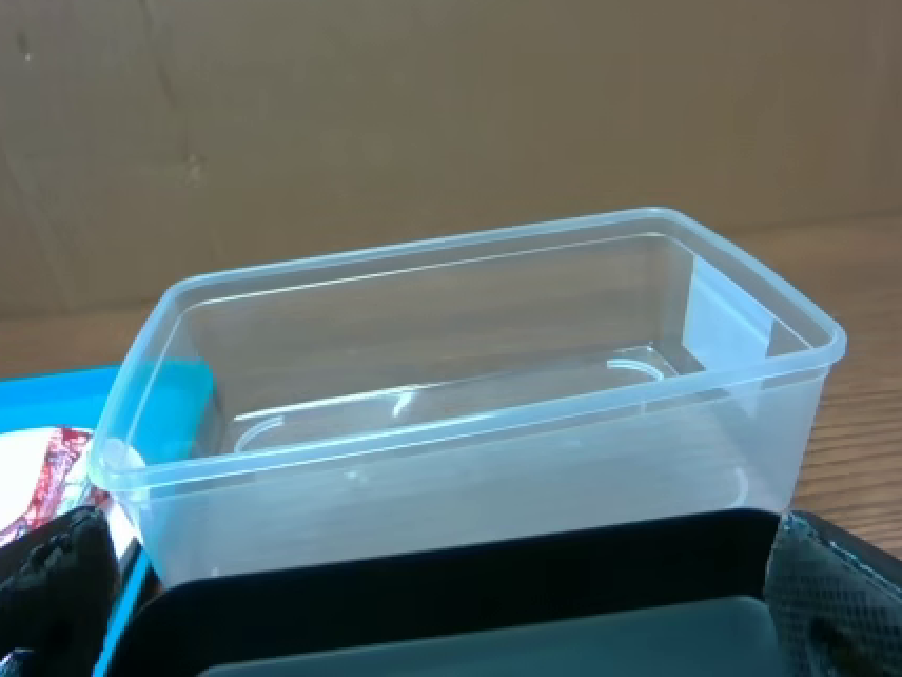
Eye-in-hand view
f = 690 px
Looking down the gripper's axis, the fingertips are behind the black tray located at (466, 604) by 13 cm.
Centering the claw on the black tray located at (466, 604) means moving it 1 cm right and 16 cm down.
